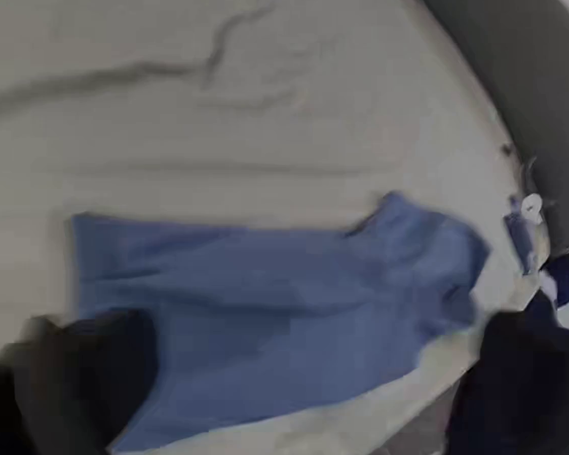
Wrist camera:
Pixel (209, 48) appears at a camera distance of 25.9 centimetres.
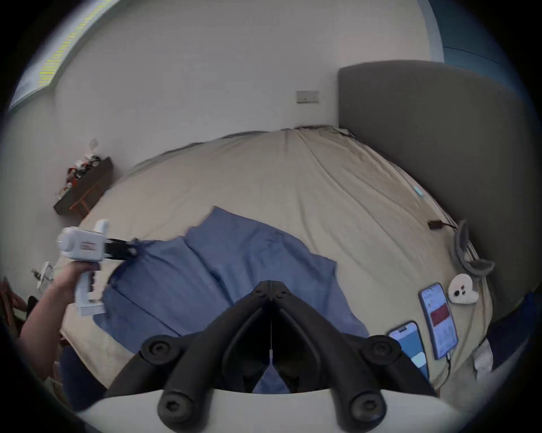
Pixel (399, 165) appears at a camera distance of 54.3 centimetres.
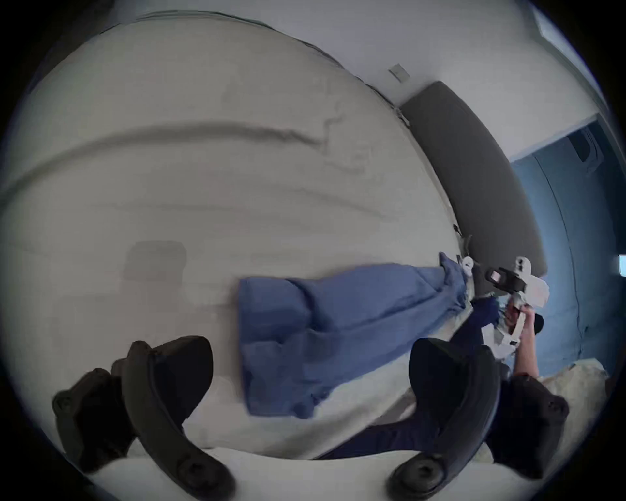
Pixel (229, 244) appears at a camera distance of 14.6 centimetres.
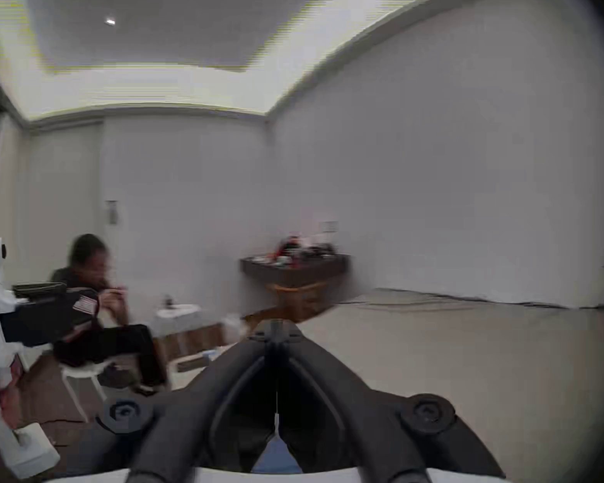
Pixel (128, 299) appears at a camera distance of 154.1 centimetres.
